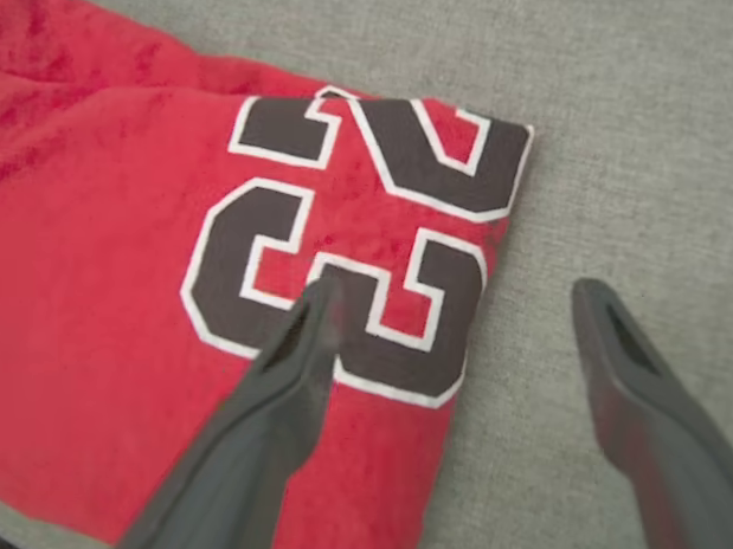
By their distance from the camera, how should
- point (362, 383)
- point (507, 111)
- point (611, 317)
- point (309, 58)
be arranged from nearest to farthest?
point (611, 317)
point (362, 383)
point (507, 111)
point (309, 58)

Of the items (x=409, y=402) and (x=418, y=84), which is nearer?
(x=409, y=402)

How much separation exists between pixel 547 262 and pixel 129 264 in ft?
0.39

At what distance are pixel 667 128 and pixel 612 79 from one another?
0.073 ft

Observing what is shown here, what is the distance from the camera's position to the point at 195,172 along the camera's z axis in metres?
0.17

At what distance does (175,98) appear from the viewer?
181 millimetres

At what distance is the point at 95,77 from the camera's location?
0.20 m

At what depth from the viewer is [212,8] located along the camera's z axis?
218 millimetres

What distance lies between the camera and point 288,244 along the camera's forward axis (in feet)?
0.51

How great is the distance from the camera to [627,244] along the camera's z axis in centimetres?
15.4

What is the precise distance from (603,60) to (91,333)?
0.557 ft

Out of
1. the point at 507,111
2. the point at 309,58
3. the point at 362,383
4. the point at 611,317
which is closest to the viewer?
the point at 611,317

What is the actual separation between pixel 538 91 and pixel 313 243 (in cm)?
8.3

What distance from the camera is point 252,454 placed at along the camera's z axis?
0.08m

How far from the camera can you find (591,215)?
0.520ft

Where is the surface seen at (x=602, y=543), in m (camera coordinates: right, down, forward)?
(0.063, 0.073, 0.149)

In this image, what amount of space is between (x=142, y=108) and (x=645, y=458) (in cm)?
16.9

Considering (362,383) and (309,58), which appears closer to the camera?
(362,383)

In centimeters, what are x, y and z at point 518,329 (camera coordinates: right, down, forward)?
(4.3, 1.6, 16.2)

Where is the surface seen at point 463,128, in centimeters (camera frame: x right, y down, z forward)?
(2.6, -4.0, 15.4)

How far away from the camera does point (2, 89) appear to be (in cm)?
19.6

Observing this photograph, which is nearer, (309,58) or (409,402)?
(409,402)

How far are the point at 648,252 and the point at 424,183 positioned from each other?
0.07 metres
